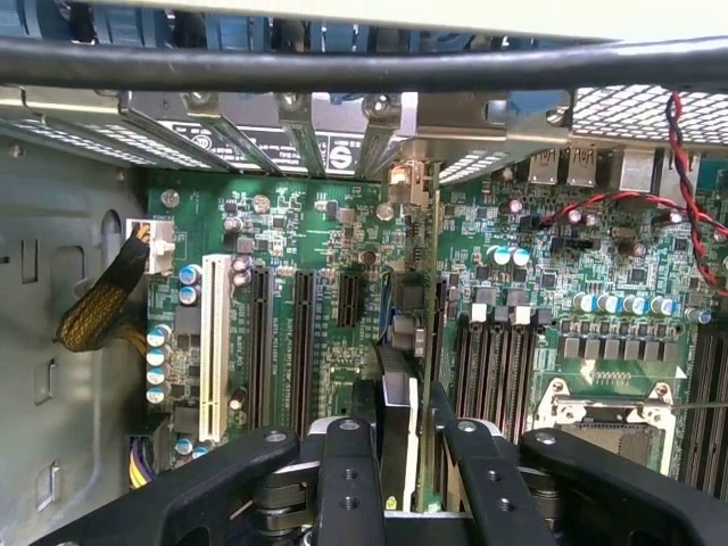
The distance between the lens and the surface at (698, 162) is 0.19 m.
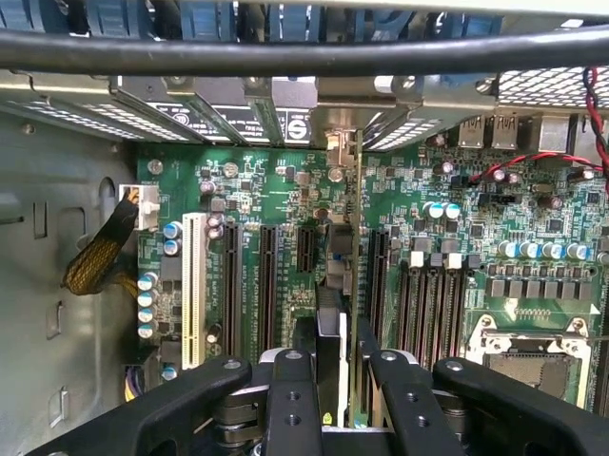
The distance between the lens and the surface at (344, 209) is 0.21 m.
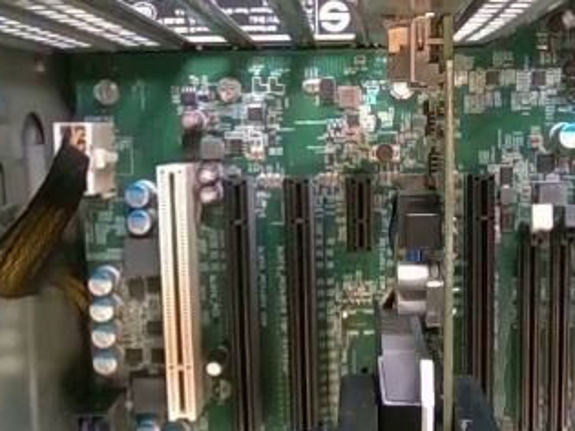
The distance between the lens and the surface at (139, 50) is 0.24 m.
